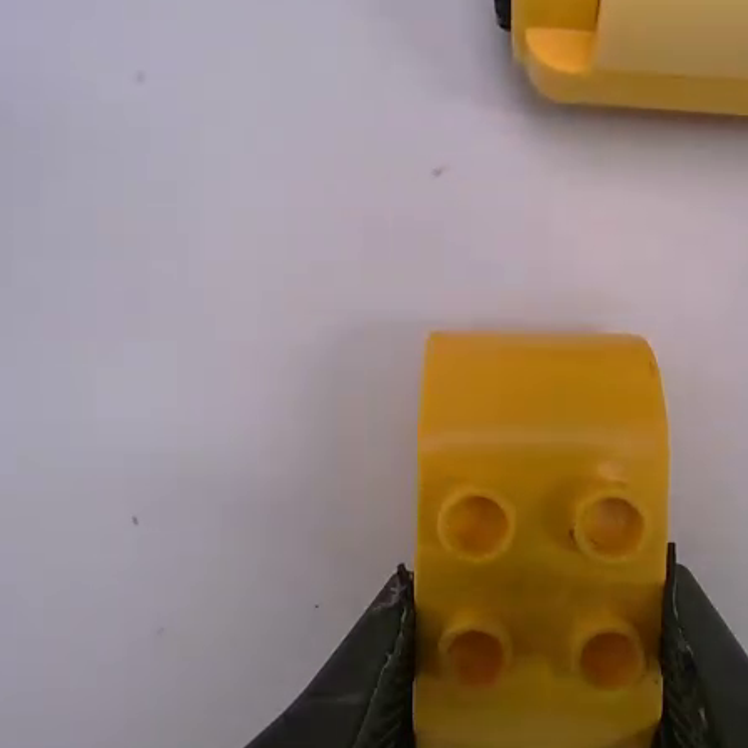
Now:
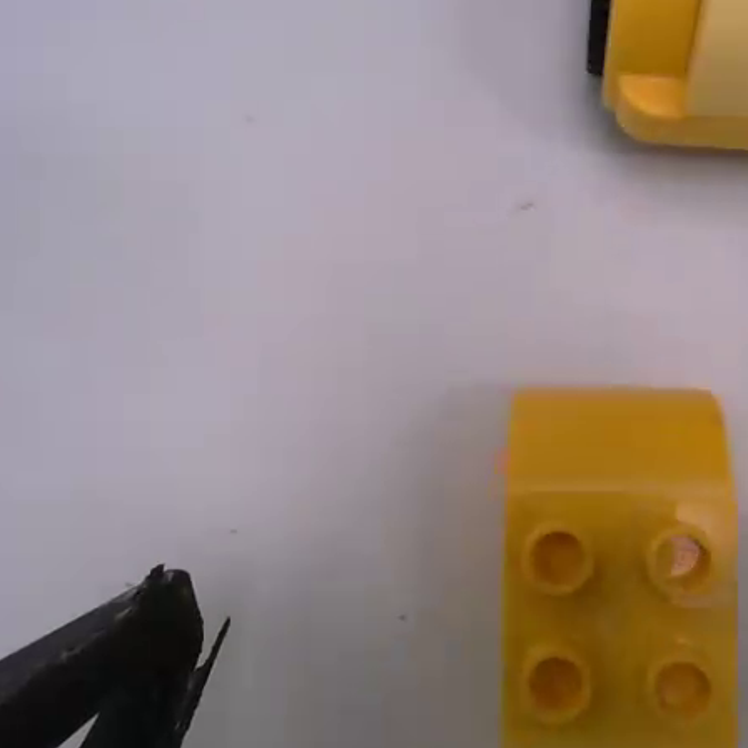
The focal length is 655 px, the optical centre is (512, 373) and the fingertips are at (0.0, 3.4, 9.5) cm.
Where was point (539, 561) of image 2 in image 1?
[456, 527]
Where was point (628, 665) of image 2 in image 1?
[552, 636]
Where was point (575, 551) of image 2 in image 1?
[495, 517]
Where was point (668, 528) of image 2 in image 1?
[596, 490]
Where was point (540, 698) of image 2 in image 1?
[457, 676]
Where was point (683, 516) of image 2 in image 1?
[613, 477]
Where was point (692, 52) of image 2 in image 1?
[598, 2]
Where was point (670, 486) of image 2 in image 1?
[598, 442]
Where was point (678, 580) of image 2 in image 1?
[607, 545]
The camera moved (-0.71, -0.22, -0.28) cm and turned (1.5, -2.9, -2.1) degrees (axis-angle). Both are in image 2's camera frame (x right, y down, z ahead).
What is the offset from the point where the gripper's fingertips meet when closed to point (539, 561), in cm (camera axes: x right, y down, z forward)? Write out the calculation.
Same point in image 1: (456, 527)
Lens distortion: small
With the camera's turn undone = (456, 527) rotated by (-1.5, 2.9, 2.1) degrees = (483, 543)
Shift in x = 483 − 539 = -56 px
Pixels from centre = 483 − 512 = -29 px
Depth = (focal length × move right − pixels from centre × move ahead) / shift = (655 × (-0.71) − (-29) × (-0.28)) / (-56) = (-465.05 − 8.12) / (-56) = -473.17 / (-56) = 8.4 cm
Right of the camera = (x − centre x) × depth / focal length = (539 − 512) × 8.4 / 655 = 0.3 cm
Down from the camera = (y − centre y) × depth / focal length = (561 − 373) × 8.4 / 655 = 2.4 cm
From the fingertips = (right, down, depth) − fingertips = (0.3, 2.4, 8.4) − (0.0, 3.4, 9.5) = (0.3, -1.0, -1.1) cm
Between the fingers? maybe
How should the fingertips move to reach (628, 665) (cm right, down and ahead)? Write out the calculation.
Same point in image 1: (552, 636)
Lens distortion: small
With the camera's turn undone = (552, 636) rotated by (-1.5, 2.9, 2.1) degrees = (576, 659)
Shift in x = 576 − 628 = -52 px
Pixels from centre = 576 − 512 = 64 px
Depth = (focal length × move right − pixels from centre × move ahead) / shift = (655 × (-0.71) − 64 × (-0.28)) / (-52) = (-465.05 − (-17.92)) / (-52) = -447.13 / (-52) = 8.6 cm
Right of the camera = (x − centre x) × depth / focal length = (628 − 512) × 8.6 / 655 = 1.5 cm
Down from the camera = (y − centre y) × depth / focal length = (665 − 373) × 8.6 / 655 = 3.8 cm
From the fingertips = (right, down, depth) − fingertips = (1.5, 3.8, 8.6) − (0.0, 3.4, 9.5) = (1.5, 0.4, -0.9) cm
Between the fingers? yes
